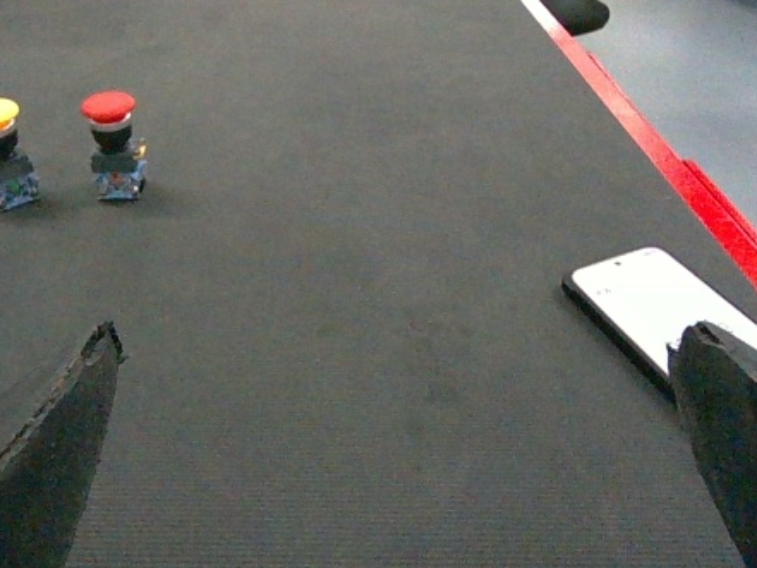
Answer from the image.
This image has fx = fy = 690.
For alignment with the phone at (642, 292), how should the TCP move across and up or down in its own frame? right: 18.1 cm, down: 20.1 cm
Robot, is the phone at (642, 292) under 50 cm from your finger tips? yes
